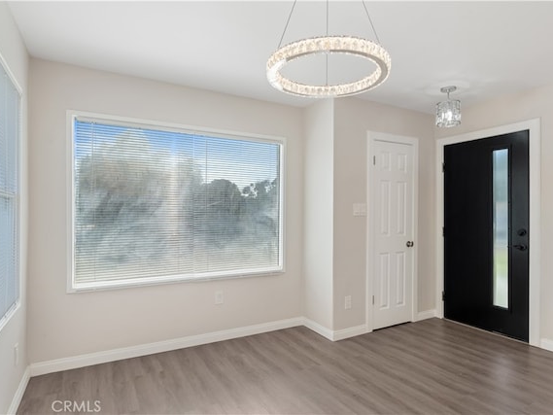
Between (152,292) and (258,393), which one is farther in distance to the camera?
(152,292)

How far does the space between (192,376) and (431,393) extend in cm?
184

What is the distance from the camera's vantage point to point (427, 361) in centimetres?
301

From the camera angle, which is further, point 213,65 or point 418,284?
point 418,284

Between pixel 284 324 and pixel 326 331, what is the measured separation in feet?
1.72

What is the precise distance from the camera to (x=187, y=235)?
3438mm

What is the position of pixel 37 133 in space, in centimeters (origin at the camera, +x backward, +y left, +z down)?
(-279, 194, -60)

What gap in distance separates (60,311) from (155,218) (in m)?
1.08

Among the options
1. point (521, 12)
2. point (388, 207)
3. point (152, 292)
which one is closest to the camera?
point (521, 12)

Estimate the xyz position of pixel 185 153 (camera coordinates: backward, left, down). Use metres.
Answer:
(-3.42, 0.92, -0.55)

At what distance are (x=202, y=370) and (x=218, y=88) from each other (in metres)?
2.65

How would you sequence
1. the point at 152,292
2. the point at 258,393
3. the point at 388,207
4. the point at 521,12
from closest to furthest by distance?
the point at 521,12 < the point at 258,393 < the point at 152,292 < the point at 388,207

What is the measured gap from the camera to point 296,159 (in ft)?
13.2

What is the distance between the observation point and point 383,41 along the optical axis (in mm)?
2466

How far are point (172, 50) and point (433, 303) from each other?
4095mm

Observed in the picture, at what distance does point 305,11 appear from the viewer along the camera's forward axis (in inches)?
82.6

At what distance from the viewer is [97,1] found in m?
2.05

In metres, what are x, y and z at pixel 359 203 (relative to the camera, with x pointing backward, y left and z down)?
(-3.72, -0.91, -0.04)

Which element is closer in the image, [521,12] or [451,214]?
[521,12]

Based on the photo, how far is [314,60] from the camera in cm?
276

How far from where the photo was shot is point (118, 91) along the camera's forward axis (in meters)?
3.10

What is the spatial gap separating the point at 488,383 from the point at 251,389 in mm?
1843

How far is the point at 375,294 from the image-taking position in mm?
3821
